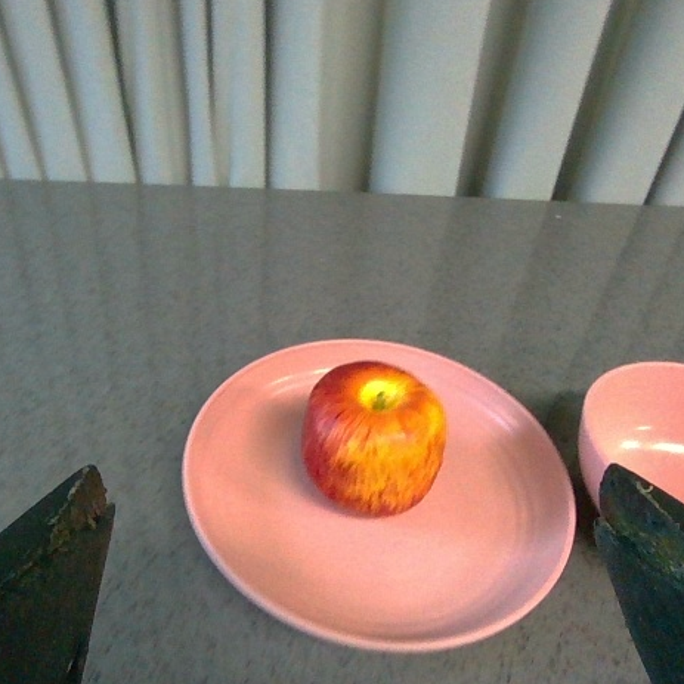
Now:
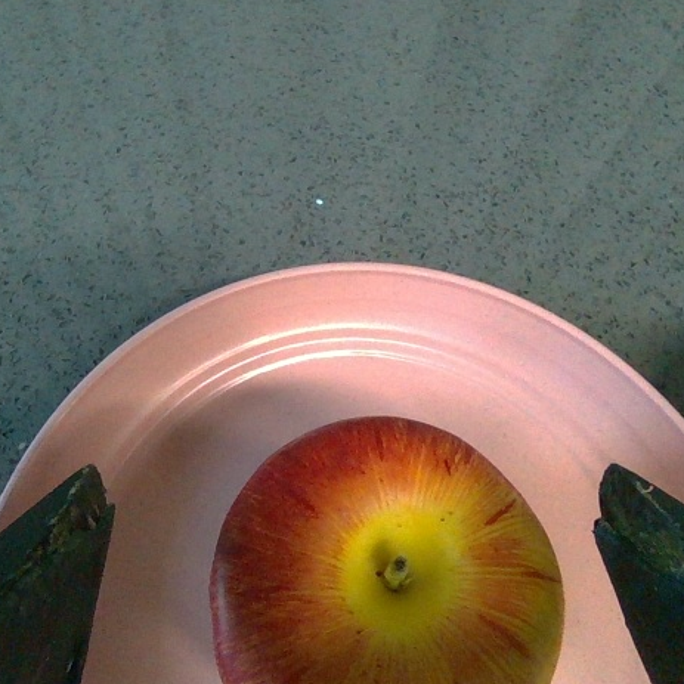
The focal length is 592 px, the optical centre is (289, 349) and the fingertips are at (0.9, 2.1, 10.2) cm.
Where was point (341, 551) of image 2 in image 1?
[360, 389]
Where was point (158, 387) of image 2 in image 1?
[266, 382]
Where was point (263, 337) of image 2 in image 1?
[319, 366]
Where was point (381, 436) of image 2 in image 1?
[375, 364]
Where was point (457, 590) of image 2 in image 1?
[402, 402]
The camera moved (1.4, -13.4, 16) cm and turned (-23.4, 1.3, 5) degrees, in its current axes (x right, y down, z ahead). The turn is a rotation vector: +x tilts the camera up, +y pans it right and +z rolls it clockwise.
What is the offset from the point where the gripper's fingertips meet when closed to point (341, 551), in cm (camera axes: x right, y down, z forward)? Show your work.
Same point in image 1: (360, 389)
Lens distortion: small
Without the rotation = (360, 389) rotated by (23.4, -1.3, -5) degrees = (342, 133)
Shift in y = 133 − 551 = -418 px
Pixels from centre = 133 − 349 = -216 px
Depth = (focal length × move down − pixels from centre × move ahead) ÷ shift = (592 × (-13.4) − (-216) × 16) ÷ (-418) = (-7932.8 − (-3456)) ÷ (-418) = -4476.8 ÷ (-418) = 10.7 cm
Right of the camera = (x − centre x) × depth ÷ focal length = (341 − 289) × 10.7 ÷ 592 = 0.9 cm
Down from the camera = (y − centre y) × depth ÷ focal length = (551 − 349) × 10.7 ÷ 592 = 3.7 cm
Offset = (right, down, depth) − fingertips = (0.9, 3.7, 10.7) − (0.9, 2.1, 10.2) = (0.0, 1.6, 0.5) cm
Would the fingertips close on that exact spot? maybe
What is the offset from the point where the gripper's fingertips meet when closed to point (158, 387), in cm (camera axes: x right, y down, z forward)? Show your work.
Same point in image 1: (266, 382)
Lens distortion: small
Without the rotation = (266, 382) rotated by (23.4, -1.3, -5) degrees = (242, 134)
Shift in y = 134 − 387 = -253 px
Pixels from centre = 134 − 349 = -215 px
Depth = (focal length × move down − pixels from centre × move ahead) ÷ shift = (592 × (-13.4) − (-215) × 16) ÷ (-253) = (-7932.8 − (-3440)) ÷ (-253) = -4492.8 ÷ (-253) = 17.8 cm
Right of the camera = (x − centre x) × depth ÷ focal length = (158 − 289) × 17.8 ÷ 592 = -3.9 cm
Down from the camera = (y − centre y) × depth ÷ focal length = (387 − 349) × 17.8 ÷ 592 = 1.1 cm
Offset = (right, down, depth) − fingertips = (-3.9, 1.1, 17.8) − (0.9, 2.1, 10.2) = (-4.8, -1.0, 7.6) cm
Would the fingertips close on that exact spot? no
